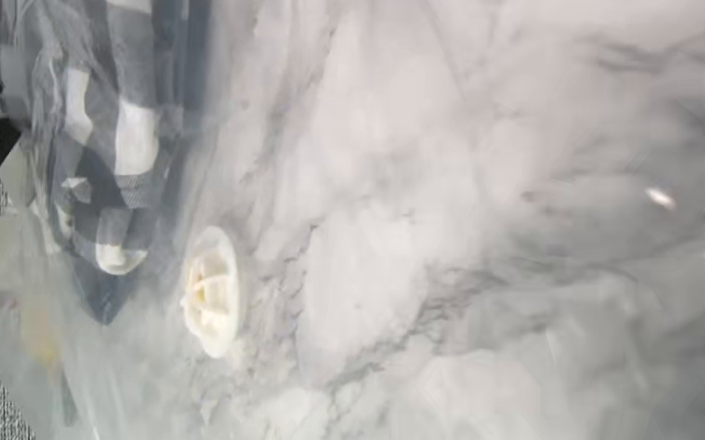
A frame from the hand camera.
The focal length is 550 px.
Please determine how far apart the point at (318, 432) and the point at (142, 350) are. Give it in centimeters. Use a full sentence.
The actual distance between the point at (318, 432) and the point at (142, 350) is close to 22.7 cm.
How far from the camera would you say the point at (582, 160) is? Give it in centimeters. Use a full sentence.
The point at (582, 160) is at a depth of 10.9 cm.
The point at (487, 180) or the point at (136, 367): which one is nearer the camera? Use a full sentence.
Between the point at (136, 367) and the point at (487, 180), the nearer to the camera turns out to be the point at (487, 180).
How far away from the viewer does the point at (142, 350) sit? Give it in centimeters. Use a full sentence.
The point at (142, 350) sits 38.1 cm from the camera.
Tell me if the point at (478, 279) is beyond 20 cm from the camera.
no
